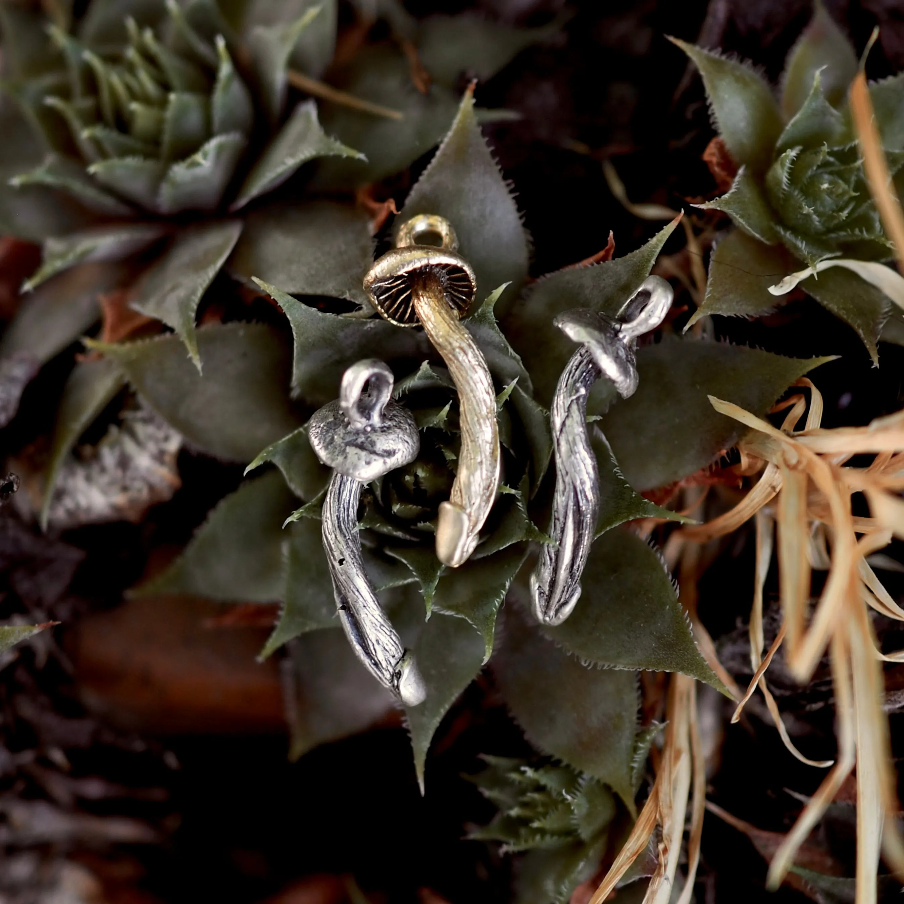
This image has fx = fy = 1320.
How big is the gold mushroom pendant at (440, 311) along its longest side? In millimeters, please. 24 mm
how long is the silver mushroom charm at (574, 439) actually, not in the image
In millimeters, please. 25 mm
